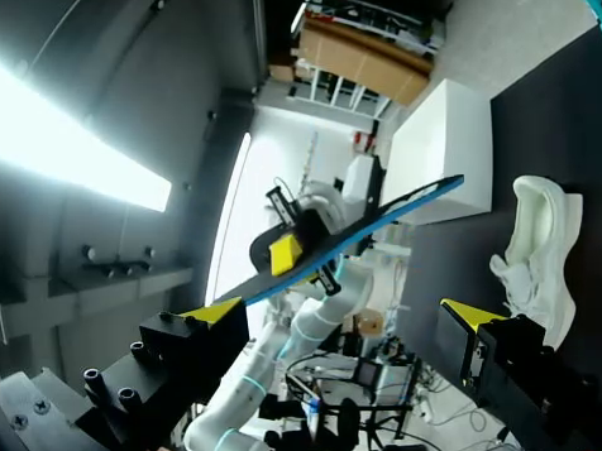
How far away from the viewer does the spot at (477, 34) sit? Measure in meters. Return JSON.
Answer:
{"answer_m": 1.617}
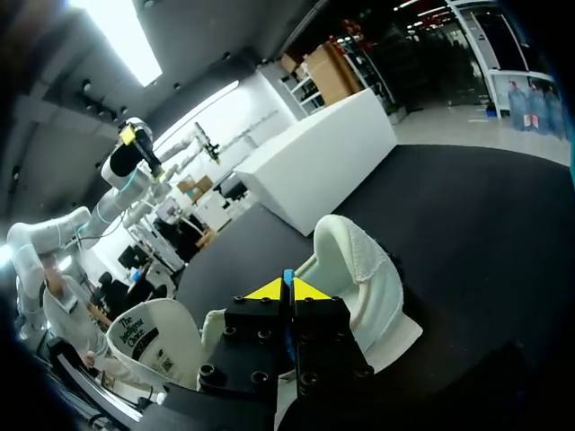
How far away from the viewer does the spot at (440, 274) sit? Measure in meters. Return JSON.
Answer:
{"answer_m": 0.131}
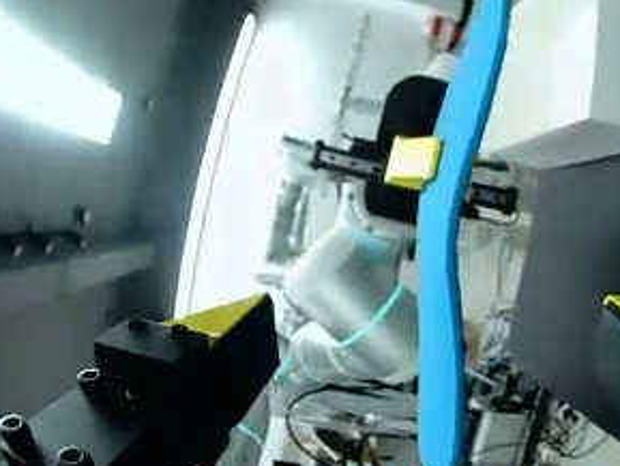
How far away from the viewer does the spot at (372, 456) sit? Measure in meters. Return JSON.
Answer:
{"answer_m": 2.068}
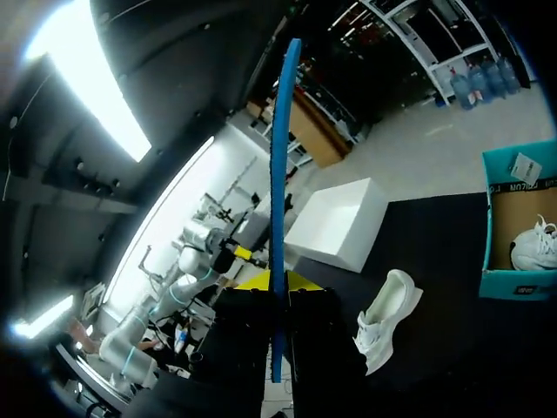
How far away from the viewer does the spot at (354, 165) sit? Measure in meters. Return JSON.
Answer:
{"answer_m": 2.785}
